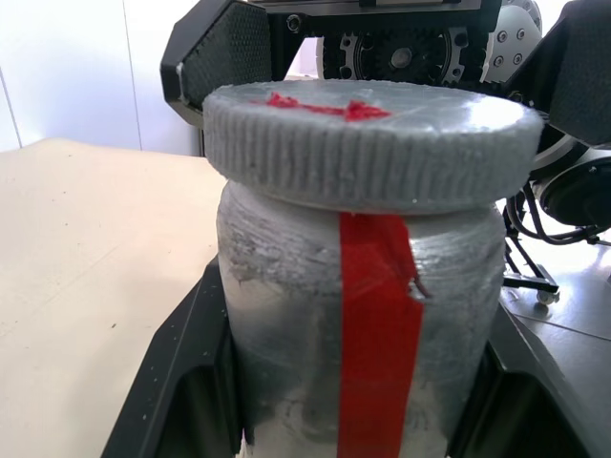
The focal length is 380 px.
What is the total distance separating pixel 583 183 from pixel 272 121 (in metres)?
0.274

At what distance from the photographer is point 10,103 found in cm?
73.0

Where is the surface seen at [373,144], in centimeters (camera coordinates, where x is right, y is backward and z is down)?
(1.0, -5.3, -1.2)

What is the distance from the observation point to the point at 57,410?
0.253 m

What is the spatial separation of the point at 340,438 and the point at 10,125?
939 mm

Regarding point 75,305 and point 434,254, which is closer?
point 434,254

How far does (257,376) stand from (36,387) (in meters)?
0.293

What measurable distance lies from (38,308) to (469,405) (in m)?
0.396

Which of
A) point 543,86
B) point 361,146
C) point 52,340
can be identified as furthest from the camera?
point 52,340

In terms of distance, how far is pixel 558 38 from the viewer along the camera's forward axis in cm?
8.8

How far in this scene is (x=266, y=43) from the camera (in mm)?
102

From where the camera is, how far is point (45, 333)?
0.316 metres

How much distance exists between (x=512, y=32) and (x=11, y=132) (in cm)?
90.8

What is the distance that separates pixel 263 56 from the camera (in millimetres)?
102

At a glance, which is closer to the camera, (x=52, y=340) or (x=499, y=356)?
(x=499, y=356)

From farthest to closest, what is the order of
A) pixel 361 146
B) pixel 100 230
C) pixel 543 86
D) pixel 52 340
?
pixel 100 230 → pixel 52 340 → pixel 543 86 → pixel 361 146

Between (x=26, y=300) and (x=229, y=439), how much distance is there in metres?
0.386

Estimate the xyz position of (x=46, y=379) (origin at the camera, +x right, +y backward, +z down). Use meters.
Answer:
(-0.193, -0.275, 0.111)

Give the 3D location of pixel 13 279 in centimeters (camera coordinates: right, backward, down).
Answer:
(-30.0, -38.0, 5.1)

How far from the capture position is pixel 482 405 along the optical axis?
0.062 metres

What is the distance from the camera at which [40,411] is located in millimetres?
251

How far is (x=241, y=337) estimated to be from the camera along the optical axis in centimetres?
6.1
